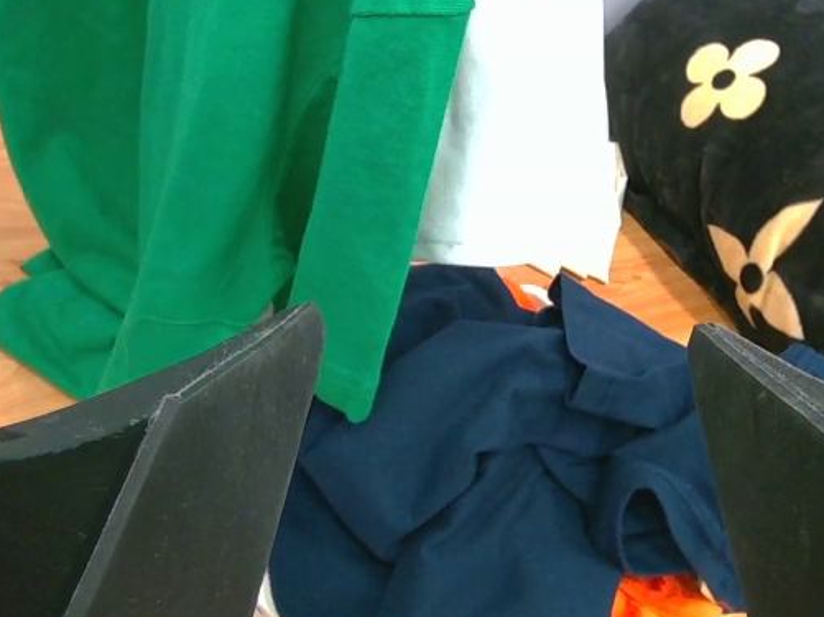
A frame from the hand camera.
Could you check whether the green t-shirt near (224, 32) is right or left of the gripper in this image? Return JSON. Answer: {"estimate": "left"}
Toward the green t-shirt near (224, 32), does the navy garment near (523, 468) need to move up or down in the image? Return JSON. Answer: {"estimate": "up"}
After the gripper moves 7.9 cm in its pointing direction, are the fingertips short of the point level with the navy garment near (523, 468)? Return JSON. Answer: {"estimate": false}
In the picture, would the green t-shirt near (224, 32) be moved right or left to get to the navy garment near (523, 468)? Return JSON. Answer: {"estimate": "right"}
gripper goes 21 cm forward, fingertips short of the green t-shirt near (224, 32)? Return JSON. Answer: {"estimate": false}
